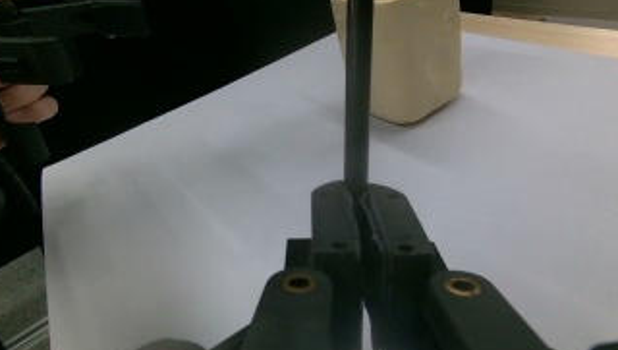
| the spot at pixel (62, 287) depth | 32.1 cm |
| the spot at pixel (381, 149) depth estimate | 35.2 cm |
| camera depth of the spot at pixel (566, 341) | 18.7 cm |
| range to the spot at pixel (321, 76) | 50.9 cm |
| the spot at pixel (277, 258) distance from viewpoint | 28.3 cm |
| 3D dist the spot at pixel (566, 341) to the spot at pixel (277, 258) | 17.1 cm |
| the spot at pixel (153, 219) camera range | 36.0 cm |
